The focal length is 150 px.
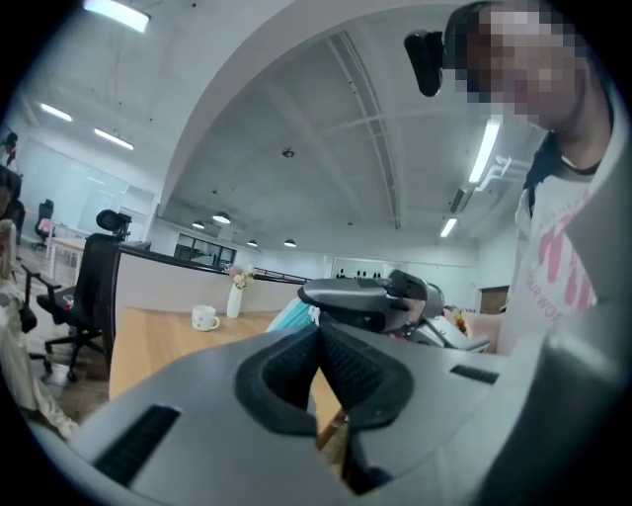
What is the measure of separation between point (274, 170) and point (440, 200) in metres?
4.262

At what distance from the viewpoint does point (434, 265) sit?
430.9 centimetres

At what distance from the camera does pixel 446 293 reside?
392.3cm

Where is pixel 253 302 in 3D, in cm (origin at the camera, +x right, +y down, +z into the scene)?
(-44.1, 36.1, 96.6)

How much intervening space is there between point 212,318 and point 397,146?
3.148m

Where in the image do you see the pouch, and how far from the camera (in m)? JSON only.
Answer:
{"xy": [293, 314], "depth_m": 0.126}

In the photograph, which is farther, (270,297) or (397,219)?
(397,219)

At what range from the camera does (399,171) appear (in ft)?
8.457

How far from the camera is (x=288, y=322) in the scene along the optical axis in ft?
0.401

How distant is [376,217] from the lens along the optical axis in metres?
4.732

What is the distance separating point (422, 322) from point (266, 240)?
6624 mm

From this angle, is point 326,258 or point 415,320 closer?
point 415,320

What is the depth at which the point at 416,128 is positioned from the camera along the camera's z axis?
1.693m

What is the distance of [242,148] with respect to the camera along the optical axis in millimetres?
2643

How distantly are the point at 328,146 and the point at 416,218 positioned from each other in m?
3.534

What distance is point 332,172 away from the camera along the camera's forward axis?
3.140 meters

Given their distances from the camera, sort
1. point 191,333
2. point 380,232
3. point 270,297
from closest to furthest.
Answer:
point 191,333 → point 270,297 → point 380,232

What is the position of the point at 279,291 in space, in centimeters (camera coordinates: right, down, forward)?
(-30.1, 32.8, 118.8)
